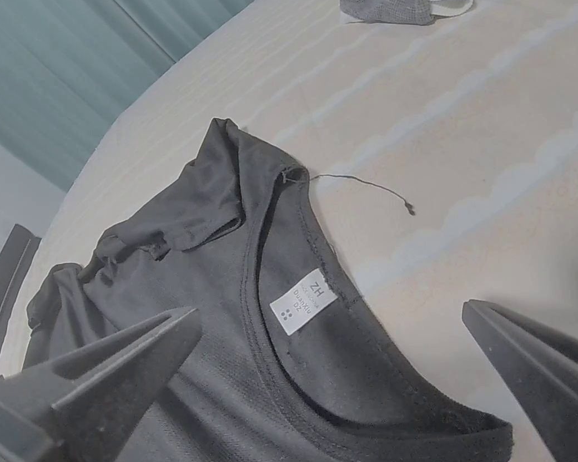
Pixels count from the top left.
Estimate the camera's range to the spot at 213,85. (in m) No need to be exact.
~0.48 m
Is the spot at 80,161 further away from the camera than the spot at 224,400? (yes/no)
yes
Could you estimate how far the spot at 515,235 is from the camera (m)? No need to be exact.
~0.10 m
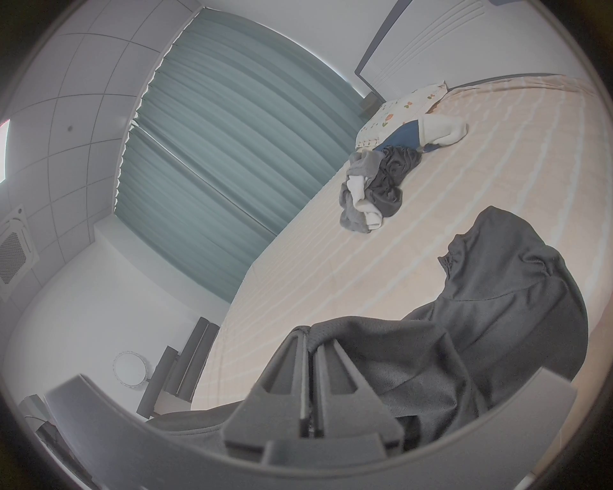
Estimate the camera's range to the spot at 222,357. (in m) No need to be exact.
~0.68 m
Is the spot at 213,159 further away from the camera than the spot at 193,300? (yes/no)
no
Could you estimate how far the spot at 223,281 is from the camera (m)? No need to be exact.
~2.40 m
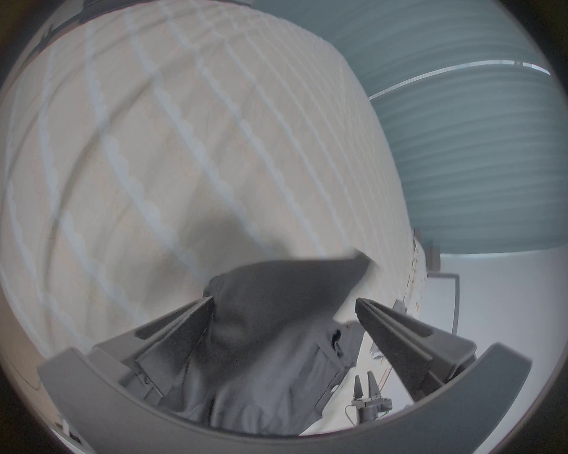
Estimate the camera's range to the spot at 421,257. (in m) No need to be exact.
~0.98 m
Is the spot at 195,212 further away from the camera than the spot at 420,241? (yes/no)
no
Could you estimate how far the spot at 196,99 is from the camera (m)? No need to be exact.
~0.14 m
